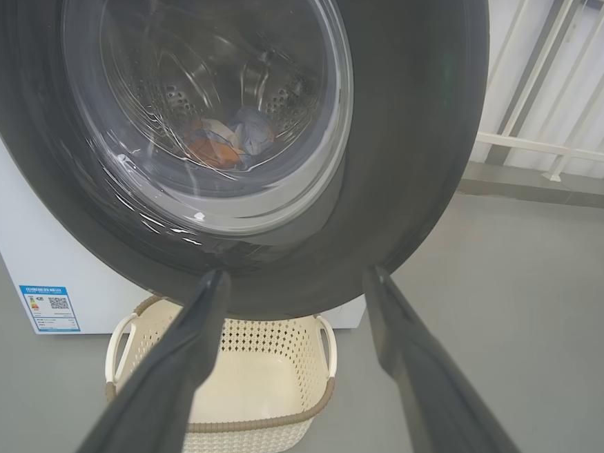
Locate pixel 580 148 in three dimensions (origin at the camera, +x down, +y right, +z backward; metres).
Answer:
(-0.348, 1.251, -1.457)

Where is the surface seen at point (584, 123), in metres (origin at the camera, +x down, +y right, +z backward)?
(-0.438, 1.200, -1.370)

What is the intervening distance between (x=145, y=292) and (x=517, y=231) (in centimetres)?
114.4

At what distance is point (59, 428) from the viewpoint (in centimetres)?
46.4

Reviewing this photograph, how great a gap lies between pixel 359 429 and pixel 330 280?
0.321 meters

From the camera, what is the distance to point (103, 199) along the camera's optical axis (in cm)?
39.0

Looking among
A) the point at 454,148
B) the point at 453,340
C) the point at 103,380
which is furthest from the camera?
the point at 453,340

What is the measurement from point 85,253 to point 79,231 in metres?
0.097

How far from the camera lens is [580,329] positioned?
2.543 ft

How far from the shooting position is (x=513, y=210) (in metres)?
1.260

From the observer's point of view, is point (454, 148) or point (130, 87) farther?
point (130, 87)

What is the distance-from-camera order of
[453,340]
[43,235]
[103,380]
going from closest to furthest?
[43,235] < [103,380] < [453,340]

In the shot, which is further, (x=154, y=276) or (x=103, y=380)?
(x=103, y=380)

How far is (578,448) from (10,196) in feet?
3.027

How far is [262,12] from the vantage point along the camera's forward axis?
14.41 inches

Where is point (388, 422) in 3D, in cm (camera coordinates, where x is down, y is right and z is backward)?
(31.2, 13.7, -53.7)

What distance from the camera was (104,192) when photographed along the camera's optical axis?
0.389 metres

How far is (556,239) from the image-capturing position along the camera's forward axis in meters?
1.119

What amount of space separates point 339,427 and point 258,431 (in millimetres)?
181

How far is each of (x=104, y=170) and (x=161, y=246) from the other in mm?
110

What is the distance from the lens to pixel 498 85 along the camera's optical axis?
4.230ft

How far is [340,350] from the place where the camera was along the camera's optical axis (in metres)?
0.634

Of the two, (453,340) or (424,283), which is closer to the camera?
(453,340)
